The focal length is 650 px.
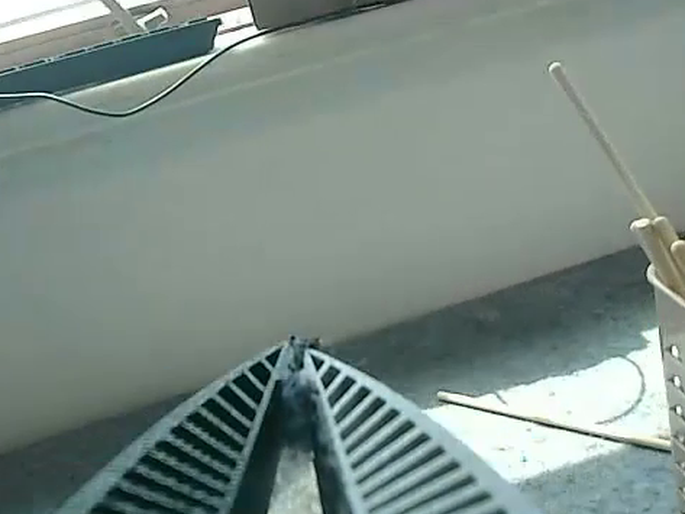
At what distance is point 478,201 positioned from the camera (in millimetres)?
562

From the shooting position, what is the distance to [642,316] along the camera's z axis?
0.516 metres

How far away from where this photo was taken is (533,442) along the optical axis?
0.422m

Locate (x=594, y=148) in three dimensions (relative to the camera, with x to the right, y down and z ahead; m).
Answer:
(0.214, -0.092, 0.560)

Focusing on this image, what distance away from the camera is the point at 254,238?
536 millimetres

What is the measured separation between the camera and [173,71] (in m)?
0.448

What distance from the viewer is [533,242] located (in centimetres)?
58.9

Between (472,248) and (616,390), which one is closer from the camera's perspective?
(616,390)

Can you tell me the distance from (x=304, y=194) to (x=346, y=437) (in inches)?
17.02

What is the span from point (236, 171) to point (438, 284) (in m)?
0.207

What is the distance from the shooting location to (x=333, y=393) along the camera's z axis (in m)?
0.116

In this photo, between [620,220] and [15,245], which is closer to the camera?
[15,245]

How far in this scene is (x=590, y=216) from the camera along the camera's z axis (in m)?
0.588

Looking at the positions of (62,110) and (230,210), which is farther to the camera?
(230,210)

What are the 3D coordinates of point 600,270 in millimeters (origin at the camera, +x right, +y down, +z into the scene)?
(232, 12, 594)

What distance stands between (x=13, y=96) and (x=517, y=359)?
40.2 cm

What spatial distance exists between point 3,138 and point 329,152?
232 mm
